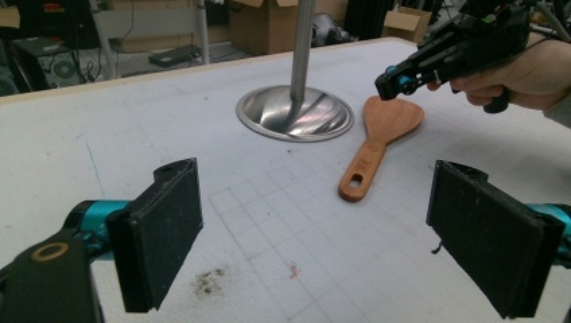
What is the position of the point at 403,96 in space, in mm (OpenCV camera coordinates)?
(177, -96, 433)

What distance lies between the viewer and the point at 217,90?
0.41 meters

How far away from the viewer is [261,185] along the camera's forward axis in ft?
0.85

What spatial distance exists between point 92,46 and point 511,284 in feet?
8.98

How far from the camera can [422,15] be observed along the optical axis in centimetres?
230.4

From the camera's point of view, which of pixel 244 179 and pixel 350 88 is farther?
pixel 350 88

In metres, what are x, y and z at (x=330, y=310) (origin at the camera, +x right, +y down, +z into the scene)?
(0.028, 0.091, 0.176)

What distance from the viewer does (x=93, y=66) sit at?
1929 millimetres

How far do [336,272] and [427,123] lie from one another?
0.26 m

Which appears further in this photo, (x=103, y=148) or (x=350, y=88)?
(x=350, y=88)

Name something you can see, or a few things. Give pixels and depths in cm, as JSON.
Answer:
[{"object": "spatula", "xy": [376, 135], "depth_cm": 32.6}]

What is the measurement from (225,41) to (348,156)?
2428mm

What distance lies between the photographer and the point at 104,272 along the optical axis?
185mm

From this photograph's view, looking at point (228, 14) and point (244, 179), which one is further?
point (228, 14)

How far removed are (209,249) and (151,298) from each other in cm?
14.1

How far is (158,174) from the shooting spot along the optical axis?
8.8cm

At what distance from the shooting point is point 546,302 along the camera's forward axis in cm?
18.9

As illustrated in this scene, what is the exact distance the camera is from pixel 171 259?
7.8 cm
